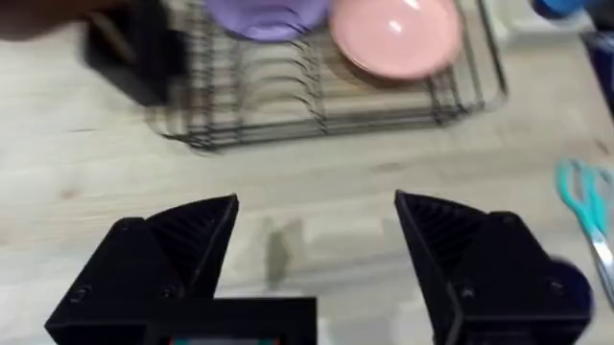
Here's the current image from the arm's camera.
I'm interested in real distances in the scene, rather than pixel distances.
**how far apart pixel column 188, row 33 and pixel column 200, row 68**
6.2 cm

**camera to pixel column 396, row 47 distance pls**
49.2 cm

**Tell me the distance from the viewpoint to pixel column 79, row 75.**
48.1 cm

**distance camera pixel column 140, row 169**
44.9 cm

**How far are pixel column 396, row 47 and pixel column 140, row 169 from each other?**
38.1 cm

**What's the distance from my viewpoint to pixel column 283, row 225?**
44.1 cm

**What's the camera's distance to pixel column 188, row 33?**
50.9 cm

